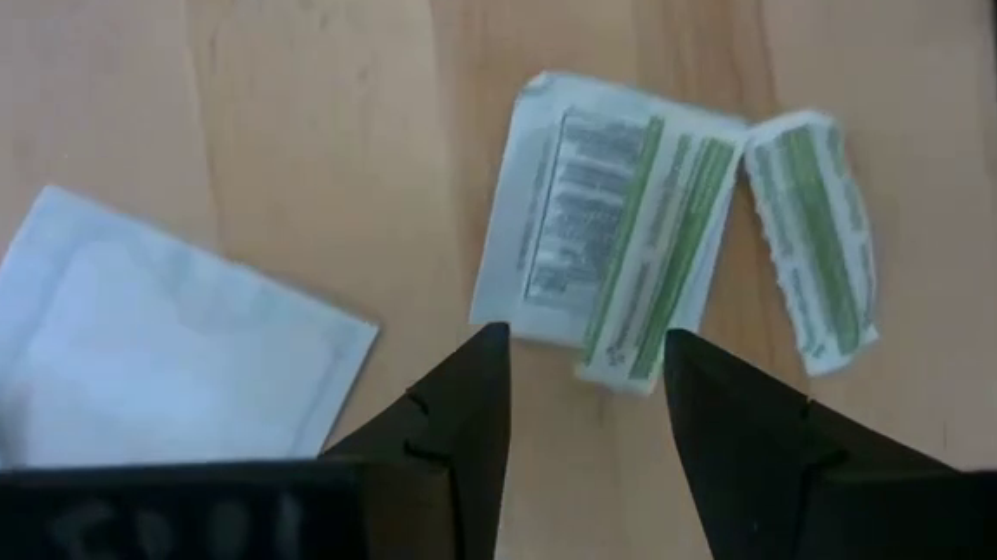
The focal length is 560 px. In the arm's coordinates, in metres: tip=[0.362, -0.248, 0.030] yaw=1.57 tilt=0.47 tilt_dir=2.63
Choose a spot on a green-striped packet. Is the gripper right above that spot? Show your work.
Green-striped packet: pixel (654, 255)
Going straight down, the gripper lands at: (577, 344)
Error right in the picture ~ 0.017 m
Error up in the picture ~ 0.019 m
Picture right, in the arm's axes = (cos(yaw), sin(yaw)) = (cos(1.57), sin(1.57)) = (0.001, 1.000)
Picture up, in the arm's axes = (-sin(yaw), cos(yaw)) = (-1.000, 0.001)
Move = error right * picture right + error up * picture up = 0.017 * (0.001, 1.000) + 0.019 * (-1.000, 0.001) = (-0.019, 0.017) m
Target = tip + move = (0.362, -0.248) + (-0.019, 0.017) = (0.343, -0.231) m
Length of the move = sqrt((-0.019)**2 + 0.017**2) = 0.025 m
Lined up (within 0.02 m)? 0.025 >= 0.02, so no
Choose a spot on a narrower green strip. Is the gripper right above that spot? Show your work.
Narrower green strip: pixel (814, 240)
Going straight down, the gripper lands at: (577, 344)
Error right in the picture ~ 0.056 m
Error up in the picture ~ 0.023 m
Picture right, in the arm's axes = (cos(yaw), sin(yaw)) = (cos(1.57), sin(1.57)) = (0.001, 1.000)
Picture up, in the arm's axes = (-sin(yaw), cos(yaw)) = (-1.000, 0.001)
Move = error right * picture right + error up * picture up = 0.056 * (0.001, 1.000) + 0.023 * (-1.000, 0.001) = (-0.023, 0.056) m
Target = tip + move = (0.362, -0.248) + (-0.023, 0.056) = (0.339, -0.192) m
Length of the move = sqrt((-0.023)**2 + 0.056**2) = 0.061 m
Lined up (within 0.02 m)? 0.061 >= 0.02, so no
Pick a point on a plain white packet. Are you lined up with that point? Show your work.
Plain white packet: pixel (158, 344)
Going straight down, the gripper lands at: (577, 344)
Error right in the picture ~ -0.082 m
Error up in the picture ~ 0.002 m
Picture right, in the arm's axes = (cos(yaw), sin(yaw)) = (cos(1.57), sin(1.57)) = (0.001, 1.000)
Picture up, in the arm's axes = (-sin(yaw), cos(yaw)) = (-1.000, 0.001)
Move = error right * picture right + error up * picture up = -0.082 * (0.001, 1.000) + 0.002 * (-1.000, 0.001) = (-0.002, -0.082) m
Target = tip + move = (0.362, -0.248) + (-0.002, -0.082) = (0.360, -0.330) m
Length of the move = sqrt((-0.002)**2 + (-0.082)**2) = 0.082 m
Lined up (within 0.02 m)? 0.082 >= 0.02, so no
